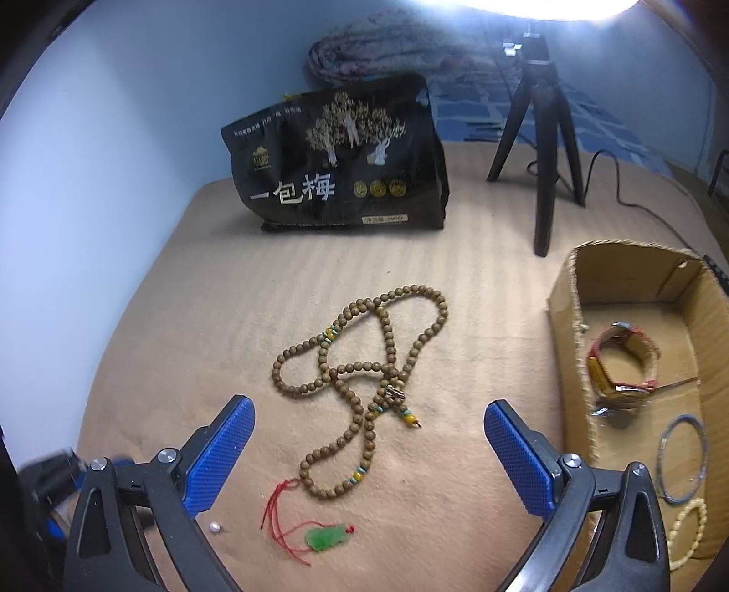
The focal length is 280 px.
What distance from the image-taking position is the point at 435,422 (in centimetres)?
17.1

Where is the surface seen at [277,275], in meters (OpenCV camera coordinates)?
(-0.096, -0.043, 0.288)

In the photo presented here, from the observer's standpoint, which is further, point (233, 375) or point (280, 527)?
point (233, 375)

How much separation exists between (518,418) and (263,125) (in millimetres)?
323

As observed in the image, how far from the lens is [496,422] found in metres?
0.091

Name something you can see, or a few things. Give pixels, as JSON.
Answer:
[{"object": "metal bangle", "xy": [683, 456]}, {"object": "watch", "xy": [619, 364]}, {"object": "pale bead bracelet", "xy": [687, 528]}]

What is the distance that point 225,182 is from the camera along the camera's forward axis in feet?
1.581

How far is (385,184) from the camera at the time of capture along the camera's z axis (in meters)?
0.241

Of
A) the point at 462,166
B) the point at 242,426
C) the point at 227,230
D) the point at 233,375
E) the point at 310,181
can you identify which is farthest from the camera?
the point at 227,230

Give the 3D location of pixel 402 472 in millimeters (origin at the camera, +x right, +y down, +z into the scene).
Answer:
(22, 99, 158)

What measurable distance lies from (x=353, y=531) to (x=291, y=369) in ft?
0.443

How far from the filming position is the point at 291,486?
16.7 cm

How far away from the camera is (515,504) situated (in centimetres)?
12.5

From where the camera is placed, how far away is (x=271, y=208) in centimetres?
30.2

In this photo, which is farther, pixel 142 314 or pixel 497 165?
pixel 142 314

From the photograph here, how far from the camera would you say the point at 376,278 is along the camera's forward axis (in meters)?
0.250

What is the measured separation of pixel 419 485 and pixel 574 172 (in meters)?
0.331

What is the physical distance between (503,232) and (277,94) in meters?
0.831
